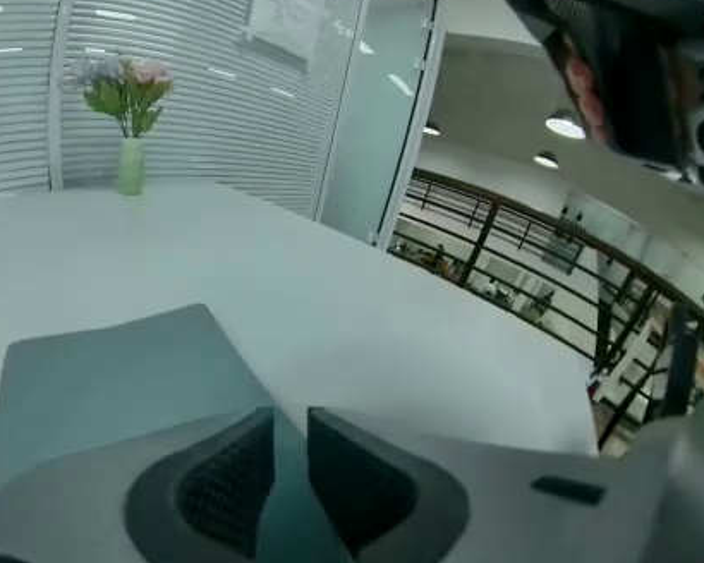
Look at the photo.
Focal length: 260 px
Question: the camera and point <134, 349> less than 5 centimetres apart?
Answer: no

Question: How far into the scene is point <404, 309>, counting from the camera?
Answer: 29.7 centimetres

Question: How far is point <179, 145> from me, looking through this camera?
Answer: 59.4 centimetres

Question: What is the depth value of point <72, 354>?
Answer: 9.8 centimetres

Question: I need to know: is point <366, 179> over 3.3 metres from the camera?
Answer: no

